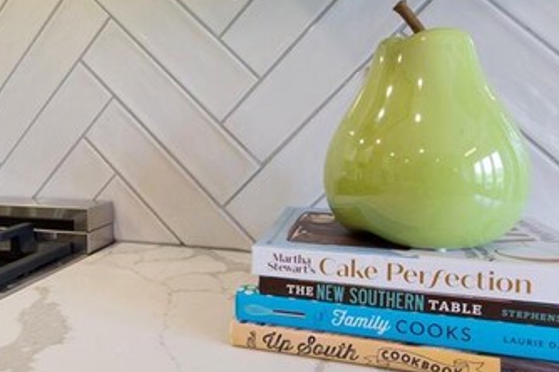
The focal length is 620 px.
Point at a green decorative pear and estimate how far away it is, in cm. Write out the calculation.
Pixel: (427, 148)
Edges: (402, 0), (439, 247)
Size in the image = √((439 − 402)² + (247 − 0)²) = 250 px
True size ≈ 15.1 cm
Depth = focal length × true size / size in the image = 620 × 15.1 / 250 = 37.4 cm
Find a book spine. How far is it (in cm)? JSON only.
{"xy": [457, 364], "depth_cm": 33.8}
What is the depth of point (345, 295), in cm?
35.8
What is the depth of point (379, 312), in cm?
35.2
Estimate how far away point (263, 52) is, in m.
0.59
